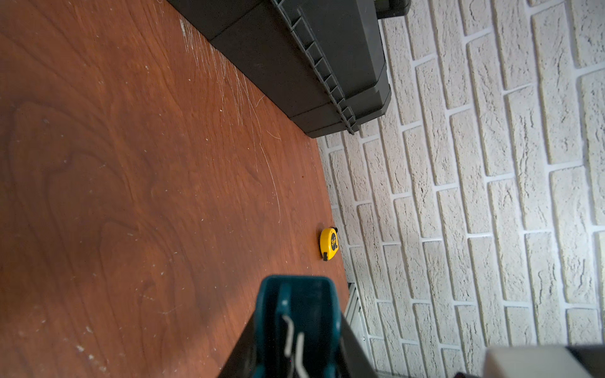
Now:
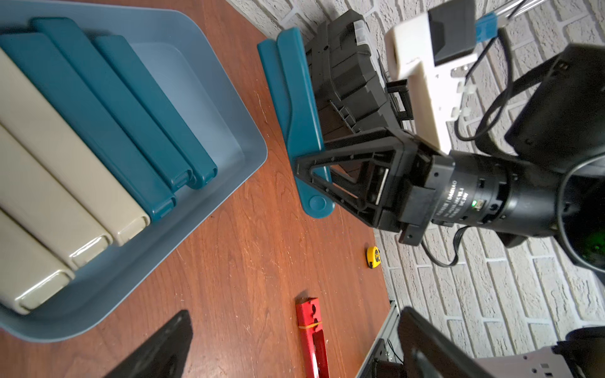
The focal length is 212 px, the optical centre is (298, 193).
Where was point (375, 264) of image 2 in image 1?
[331, 254]
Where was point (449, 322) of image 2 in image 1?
[415, 305]
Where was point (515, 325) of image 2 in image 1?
[489, 308]
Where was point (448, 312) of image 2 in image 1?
[415, 295]
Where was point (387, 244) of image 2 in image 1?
[346, 217]
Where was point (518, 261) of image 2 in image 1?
[506, 237]
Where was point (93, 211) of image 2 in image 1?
out of view
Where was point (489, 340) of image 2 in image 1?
[457, 324]
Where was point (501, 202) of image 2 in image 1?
moved
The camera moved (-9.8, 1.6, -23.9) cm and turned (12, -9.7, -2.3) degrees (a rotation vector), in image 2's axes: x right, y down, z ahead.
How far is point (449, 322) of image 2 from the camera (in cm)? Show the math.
Same point in image 1: (415, 305)
Lens distortion: small, but non-square pixels can throw off triangulation
Depth by eye ≈ 67.4 cm
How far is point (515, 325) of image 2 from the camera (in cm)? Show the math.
Same point in image 1: (489, 308)
Lens distortion: small, but non-square pixels can throw off triangulation
Depth by eye ≈ 58.7 cm
